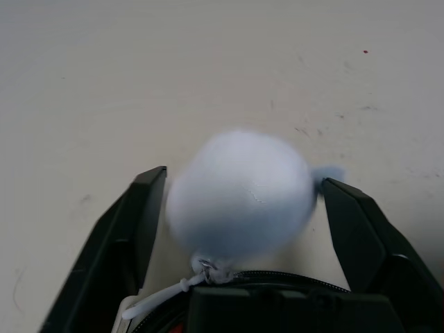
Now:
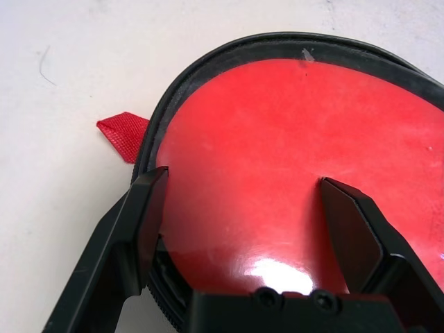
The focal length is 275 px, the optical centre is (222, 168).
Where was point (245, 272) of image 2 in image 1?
out of view
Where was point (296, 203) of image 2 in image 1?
out of view
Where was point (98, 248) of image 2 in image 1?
on the gripper
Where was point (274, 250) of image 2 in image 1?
out of view
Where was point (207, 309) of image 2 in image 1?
on the gripper
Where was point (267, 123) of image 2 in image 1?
out of view
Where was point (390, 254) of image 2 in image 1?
on the gripper
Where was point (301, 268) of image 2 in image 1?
out of view
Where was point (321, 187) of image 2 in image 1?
out of view
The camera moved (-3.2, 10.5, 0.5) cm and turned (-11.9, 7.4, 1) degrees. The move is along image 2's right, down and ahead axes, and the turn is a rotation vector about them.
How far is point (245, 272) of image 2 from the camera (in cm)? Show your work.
Match in image 1: out of view, so can't triangulate
Depth by eye ~ 11.7 cm
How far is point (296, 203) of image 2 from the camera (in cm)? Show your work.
Match in image 1: out of view, so can't triangulate
Depth by eye ~ 13.0 cm
